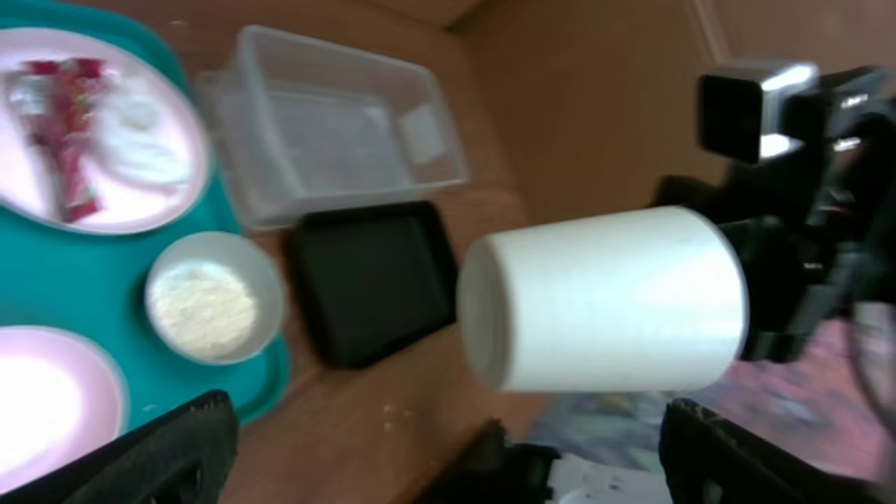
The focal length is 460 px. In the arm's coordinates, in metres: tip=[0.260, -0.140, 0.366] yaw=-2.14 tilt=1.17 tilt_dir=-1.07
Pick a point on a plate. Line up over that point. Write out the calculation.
Plate: pixel (142, 209)
Going straight down, the gripper lands at: (46, 463)
Offset right in the image ≈ -0.002 m
Offset up in the image ≈ 0.210 m
Image right, in the arm's axes = (cos(yaw), sin(yaw)) = (cos(-2.14), sin(-2.14)) = (-0.539, -0.842)
Image up, in the arm's axes = (-sin(yaw), cos(yaw)) = (0.842, -0.539)
Move = offset right * image right + offset up * image up = -0.002 * (-0.539, -0.842) + 0.210 * (0.842, -0.539) = (0.178, -0.112) m
Target = tip + move = (0.260, -0.140) + (0.178, -0.112) = (0.438, -0.252) m
Distance to move = sqrt(0.178^2 + (-0.112)^2) = 0.210 m
Lined up before the move (within 0.02 m)? 0.210 >= 0.02, so no
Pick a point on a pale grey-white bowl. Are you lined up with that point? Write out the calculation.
Pale grey-white bowl: pixel (226, 249)
Going straight down, the gripper lands at: (46, 463)
Offset right in the image ≈ 0.070 m
Offset up in the image ≈ 0.190 m
Image right, in the arm's axes = (cos(yaw), sin(yaw)) = (cos(-2.14), sin(-2.14)) = (-0.539, -0.842)
Image up, in the arm's axes = (-sin(yaw), cos(yaw)) = (0.842, -0.539)
Move = offset right * image right + offset up * image up = 0.070 * (-0.539, -0.842) + 0.190 * (0.842, -0.539) = (0.122, -0.161) m
Target = tip + move = (0.260, -0.140) + (0.122, -0.161) = (0.382, -0.301) m
Distance to move = sqrt(0.122^2 + (-0.161)^2) = 0.202 m
Lined up (within 0.02 m)? 0.202 >= 0.02, so no
